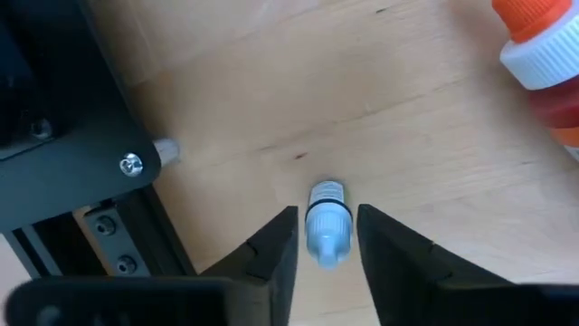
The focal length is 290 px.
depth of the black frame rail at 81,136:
11.0cm
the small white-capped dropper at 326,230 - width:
1.7cm
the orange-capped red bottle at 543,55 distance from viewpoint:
8.7cm
